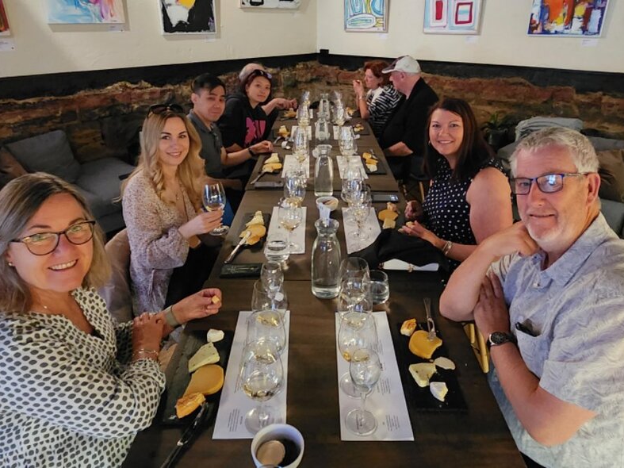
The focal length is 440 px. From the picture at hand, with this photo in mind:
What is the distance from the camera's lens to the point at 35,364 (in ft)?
3.11

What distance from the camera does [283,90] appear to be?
6.09m

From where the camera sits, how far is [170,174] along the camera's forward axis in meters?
2.21

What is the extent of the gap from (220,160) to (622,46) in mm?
3553

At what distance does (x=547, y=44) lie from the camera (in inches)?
164

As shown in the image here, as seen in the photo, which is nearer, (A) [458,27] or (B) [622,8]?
(B) [622,8]

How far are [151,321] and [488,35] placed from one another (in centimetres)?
456

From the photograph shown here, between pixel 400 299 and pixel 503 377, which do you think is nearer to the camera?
pixel 503 377

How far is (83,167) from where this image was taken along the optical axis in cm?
403

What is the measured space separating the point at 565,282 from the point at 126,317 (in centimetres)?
171

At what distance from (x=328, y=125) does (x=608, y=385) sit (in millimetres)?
3247

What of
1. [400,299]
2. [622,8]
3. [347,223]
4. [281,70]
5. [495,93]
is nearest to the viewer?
[400,299]

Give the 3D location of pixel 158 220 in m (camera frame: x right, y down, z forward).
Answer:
(-0.71, -0.06, 2.02)

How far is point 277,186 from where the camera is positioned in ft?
8.18

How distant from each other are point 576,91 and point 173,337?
13.7ft

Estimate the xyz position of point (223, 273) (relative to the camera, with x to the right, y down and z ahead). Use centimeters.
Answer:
(-33, 14, 161)

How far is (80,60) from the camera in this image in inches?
156

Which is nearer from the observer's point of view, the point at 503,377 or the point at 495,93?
the point at 503,377

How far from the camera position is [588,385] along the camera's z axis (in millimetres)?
941

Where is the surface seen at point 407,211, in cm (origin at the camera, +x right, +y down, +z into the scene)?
(50, -12, 228)

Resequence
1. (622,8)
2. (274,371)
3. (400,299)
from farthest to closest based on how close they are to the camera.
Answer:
(622,8) → (400,299) → (274,371)

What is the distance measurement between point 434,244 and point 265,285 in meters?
0.87

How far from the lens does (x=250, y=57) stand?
546 cm
